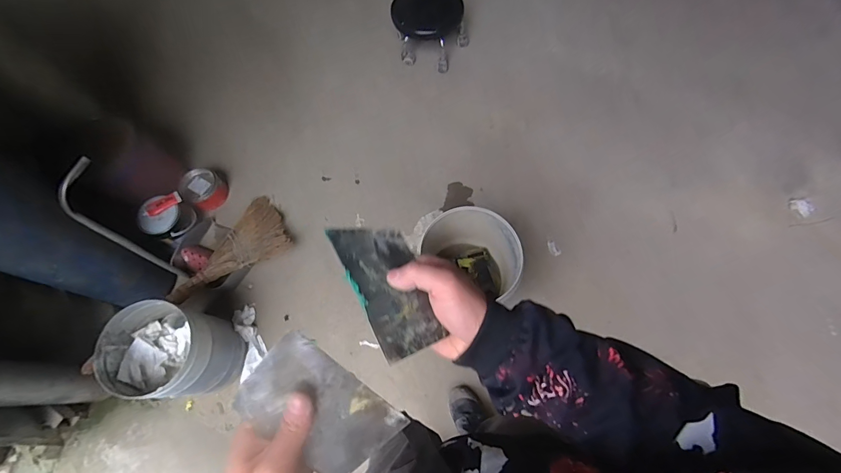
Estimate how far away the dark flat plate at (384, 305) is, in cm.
32.6
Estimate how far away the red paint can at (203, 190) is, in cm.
156.9
